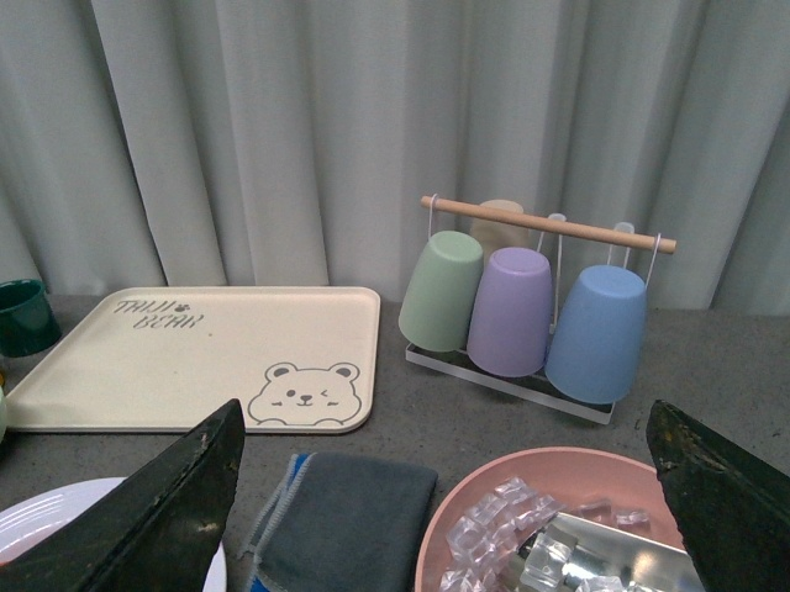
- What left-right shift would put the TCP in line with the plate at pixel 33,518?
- I'd say 0.292 m left.
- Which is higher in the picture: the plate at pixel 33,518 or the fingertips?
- In the picture, the fingertips appear higher than the plate at pixel 33,518.
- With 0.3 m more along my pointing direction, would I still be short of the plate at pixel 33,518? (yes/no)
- no
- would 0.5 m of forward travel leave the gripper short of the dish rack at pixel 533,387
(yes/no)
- no
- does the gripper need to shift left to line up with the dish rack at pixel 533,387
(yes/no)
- no
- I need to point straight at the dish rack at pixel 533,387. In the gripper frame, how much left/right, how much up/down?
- Go 0.133 m right and 0.261 m down.
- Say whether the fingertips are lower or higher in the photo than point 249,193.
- The fingertips are lower in the photo.
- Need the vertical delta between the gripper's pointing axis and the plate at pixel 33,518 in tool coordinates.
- Shift 0.268 m down to line up.
